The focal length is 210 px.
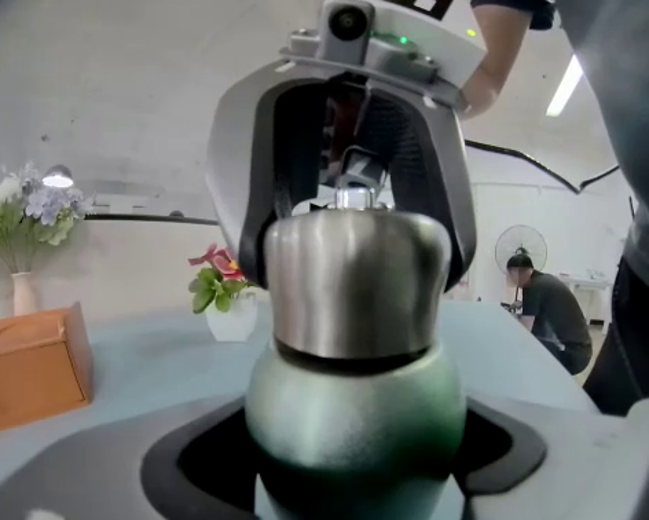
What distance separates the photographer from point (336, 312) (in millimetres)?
61

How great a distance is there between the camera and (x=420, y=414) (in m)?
0.05

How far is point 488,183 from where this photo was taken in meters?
2.86

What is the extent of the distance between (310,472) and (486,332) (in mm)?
390

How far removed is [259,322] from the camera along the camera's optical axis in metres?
0.40

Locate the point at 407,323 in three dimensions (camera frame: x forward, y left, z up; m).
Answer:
(0.062, -0.027, -0.021)

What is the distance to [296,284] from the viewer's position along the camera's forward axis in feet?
0.21

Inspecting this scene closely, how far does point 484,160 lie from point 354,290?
4.21m

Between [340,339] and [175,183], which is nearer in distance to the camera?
[340,339]

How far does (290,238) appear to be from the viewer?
6.4 cm

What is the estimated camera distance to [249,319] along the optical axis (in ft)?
1.01

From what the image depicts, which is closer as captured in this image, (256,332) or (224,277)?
(224,277)

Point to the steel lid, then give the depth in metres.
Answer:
(356, 285), 0.059 metres

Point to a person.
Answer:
[554,315]

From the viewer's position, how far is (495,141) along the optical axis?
8.553ft

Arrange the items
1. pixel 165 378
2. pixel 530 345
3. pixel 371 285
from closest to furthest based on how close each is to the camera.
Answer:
pixel 371 285
pixel 165 378
pixel 530 345

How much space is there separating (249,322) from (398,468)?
0.982 ft

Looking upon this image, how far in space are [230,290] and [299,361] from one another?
231mm

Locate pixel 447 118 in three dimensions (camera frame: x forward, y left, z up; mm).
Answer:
(80, -55, 68)
